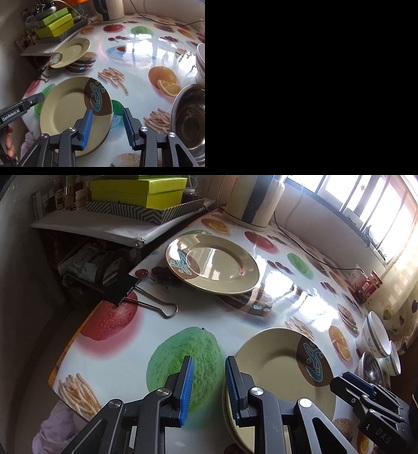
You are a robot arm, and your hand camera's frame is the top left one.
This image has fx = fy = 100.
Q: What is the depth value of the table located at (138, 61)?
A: 20.7 cm
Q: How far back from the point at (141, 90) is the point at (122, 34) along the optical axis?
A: 13.4 cm
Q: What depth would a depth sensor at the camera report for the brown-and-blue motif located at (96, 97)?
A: 15.5 cm
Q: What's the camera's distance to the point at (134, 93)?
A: 16.4 cm
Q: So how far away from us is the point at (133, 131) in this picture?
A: 7.0 cm
